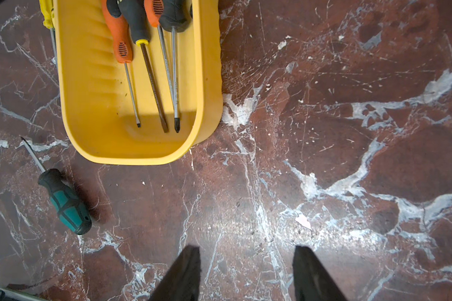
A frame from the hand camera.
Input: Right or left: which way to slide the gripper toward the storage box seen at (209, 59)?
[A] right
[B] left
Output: B
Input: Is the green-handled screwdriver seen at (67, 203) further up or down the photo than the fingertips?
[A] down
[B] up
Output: B
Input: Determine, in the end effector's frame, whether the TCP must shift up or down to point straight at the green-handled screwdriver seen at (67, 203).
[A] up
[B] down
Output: B
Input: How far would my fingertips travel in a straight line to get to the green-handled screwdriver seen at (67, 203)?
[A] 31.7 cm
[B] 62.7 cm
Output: A
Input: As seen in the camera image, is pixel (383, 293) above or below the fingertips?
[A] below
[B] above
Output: A
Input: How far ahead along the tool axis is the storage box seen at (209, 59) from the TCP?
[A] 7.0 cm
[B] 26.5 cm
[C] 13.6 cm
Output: C
